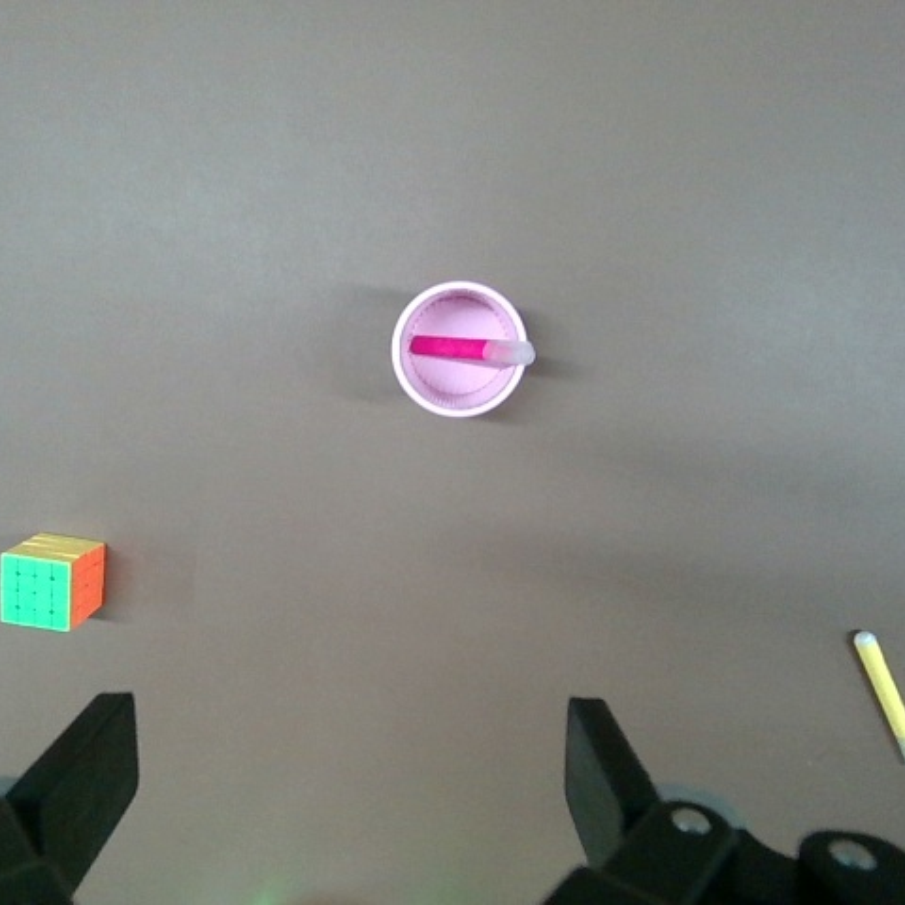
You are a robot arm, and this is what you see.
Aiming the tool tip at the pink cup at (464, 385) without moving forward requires 63 millimetres to the right and 85 millimetres up.
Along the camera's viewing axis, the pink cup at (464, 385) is 583 millimetres out.
